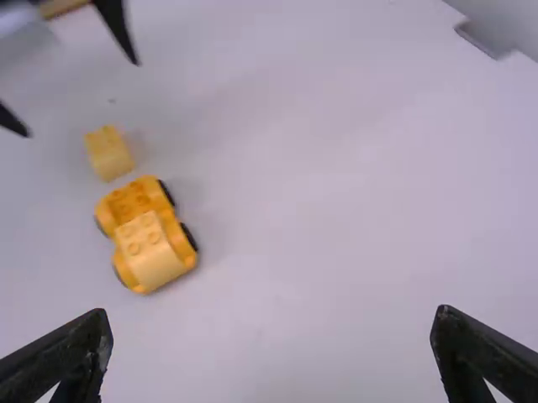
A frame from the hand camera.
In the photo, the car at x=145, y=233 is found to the left of the gripper.
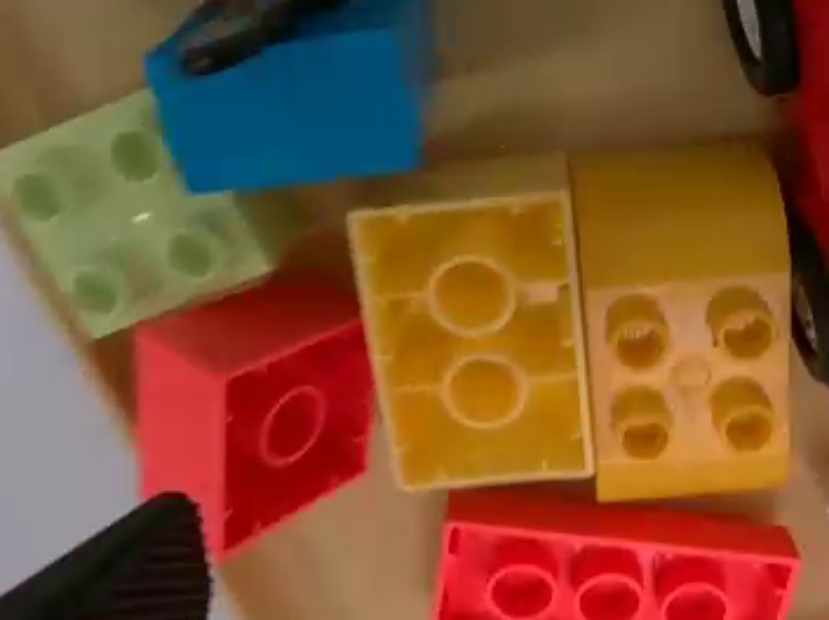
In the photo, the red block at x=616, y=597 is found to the right of the gripper.
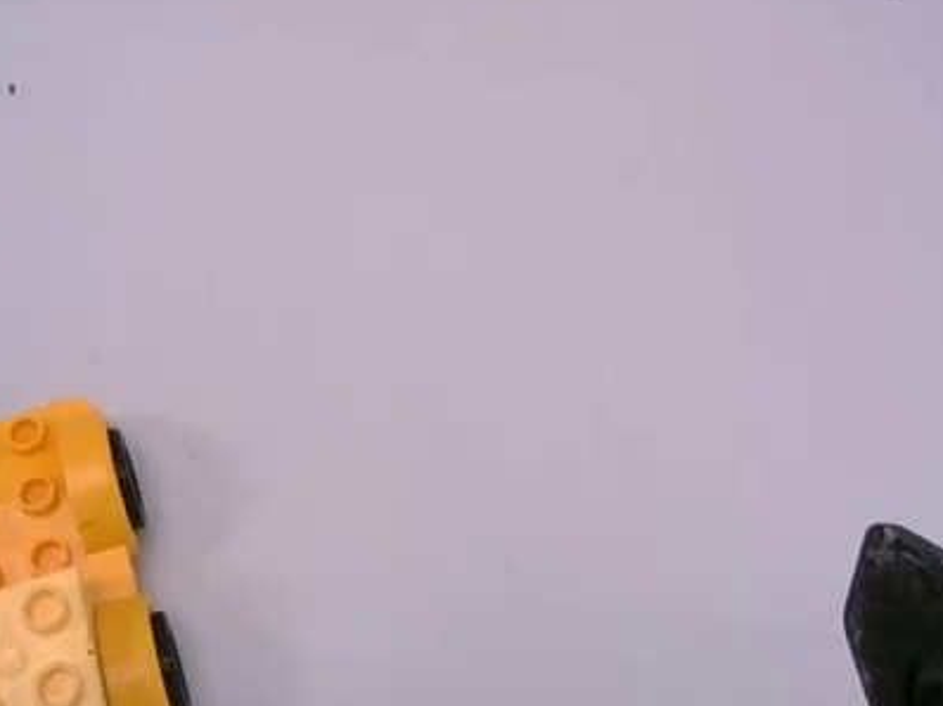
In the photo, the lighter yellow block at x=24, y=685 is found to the left of the gripper.
